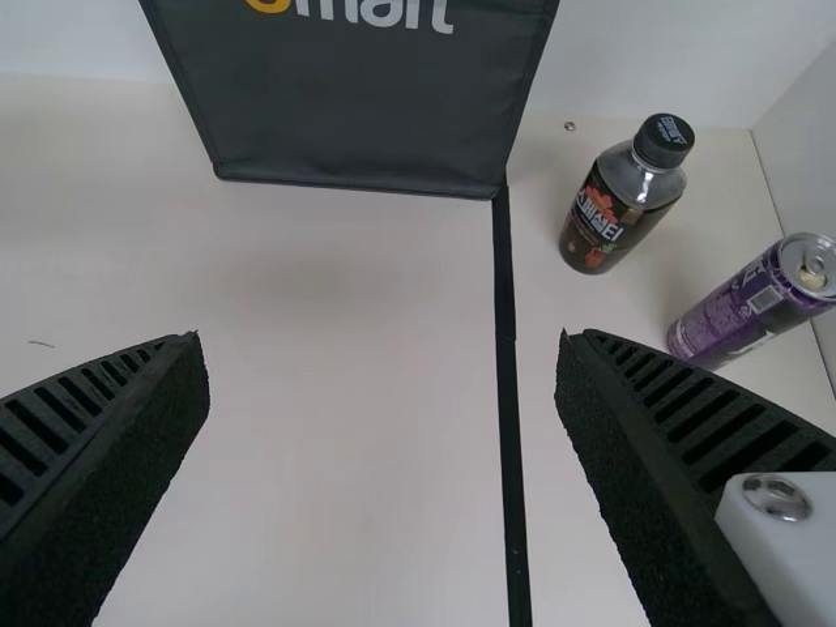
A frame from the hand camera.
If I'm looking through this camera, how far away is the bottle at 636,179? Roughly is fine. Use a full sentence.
The camera sees the bottle at 636,179 at a depth of 40 cm.

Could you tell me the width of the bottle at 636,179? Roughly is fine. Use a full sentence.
The width of the bottle at 636,179 is 7 cm.

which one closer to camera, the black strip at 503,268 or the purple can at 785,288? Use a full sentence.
Of the purple can at 785,288 and the black strip at 503,268, the one nearer the lens is the purple can.

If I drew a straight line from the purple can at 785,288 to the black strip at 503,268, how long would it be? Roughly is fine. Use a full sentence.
The vector from the purple can at 785,288 to the black strip at 503,268 has a length of 23 cm.

